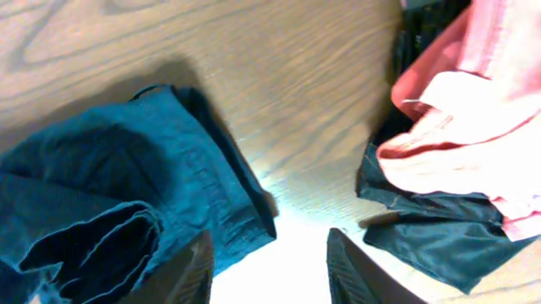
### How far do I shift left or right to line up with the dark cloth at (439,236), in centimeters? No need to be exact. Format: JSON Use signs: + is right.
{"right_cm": 20}

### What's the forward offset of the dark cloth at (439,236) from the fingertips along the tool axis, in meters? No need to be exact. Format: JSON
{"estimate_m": 0.18}

